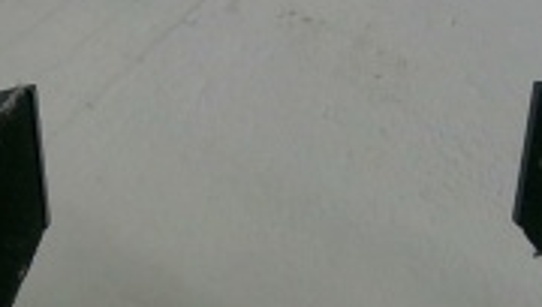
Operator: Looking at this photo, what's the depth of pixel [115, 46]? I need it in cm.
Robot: 20.7 centimeters
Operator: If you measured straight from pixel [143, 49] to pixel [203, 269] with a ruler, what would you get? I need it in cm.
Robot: 8.1 centimeters
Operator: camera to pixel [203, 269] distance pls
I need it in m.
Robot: 0.159 meters
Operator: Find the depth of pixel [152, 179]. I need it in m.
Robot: 0.175 meters
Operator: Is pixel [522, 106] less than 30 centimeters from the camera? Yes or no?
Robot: yes
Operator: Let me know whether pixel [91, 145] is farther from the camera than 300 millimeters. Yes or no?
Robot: no
